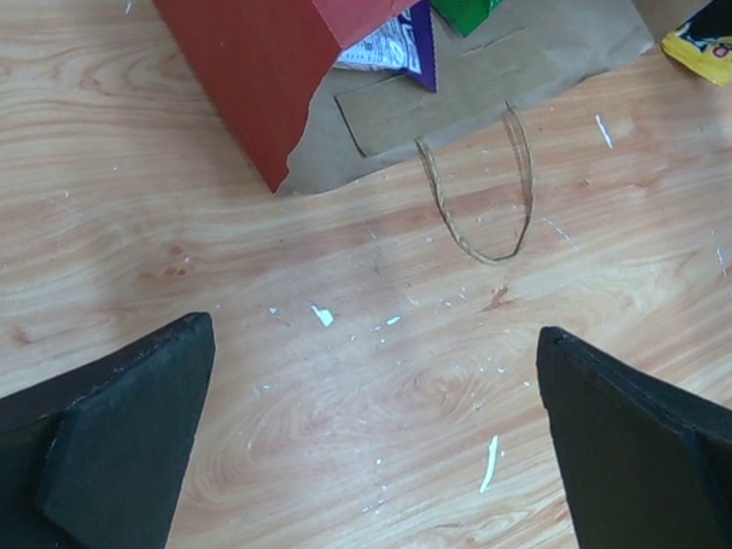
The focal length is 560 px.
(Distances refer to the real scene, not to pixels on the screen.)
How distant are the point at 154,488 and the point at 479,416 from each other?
10.02 inches

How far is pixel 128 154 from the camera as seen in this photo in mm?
279

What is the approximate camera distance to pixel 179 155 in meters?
0.289

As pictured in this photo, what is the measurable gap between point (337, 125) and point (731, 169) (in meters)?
0.346

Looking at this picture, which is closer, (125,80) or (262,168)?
(262,168)

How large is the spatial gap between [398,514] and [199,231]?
190 millimetres

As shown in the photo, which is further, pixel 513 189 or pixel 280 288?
pixel 513 189

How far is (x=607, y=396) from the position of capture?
10.3 centimetres

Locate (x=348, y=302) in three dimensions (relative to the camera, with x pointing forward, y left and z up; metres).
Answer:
(0.315, 0.010, -0.016)

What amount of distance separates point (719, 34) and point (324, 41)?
38.6cm

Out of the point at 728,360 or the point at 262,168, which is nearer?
the point at 262,168

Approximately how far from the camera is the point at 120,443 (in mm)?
99

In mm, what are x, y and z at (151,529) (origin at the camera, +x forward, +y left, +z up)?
(113, 43, -52)

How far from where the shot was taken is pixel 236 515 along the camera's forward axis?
281mm

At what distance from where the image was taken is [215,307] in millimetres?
288

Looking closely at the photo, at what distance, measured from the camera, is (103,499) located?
0.093 meters

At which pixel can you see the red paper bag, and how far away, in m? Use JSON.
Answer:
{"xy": [283, 2], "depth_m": 0.169}

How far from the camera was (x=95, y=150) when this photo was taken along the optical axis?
0.274 metres
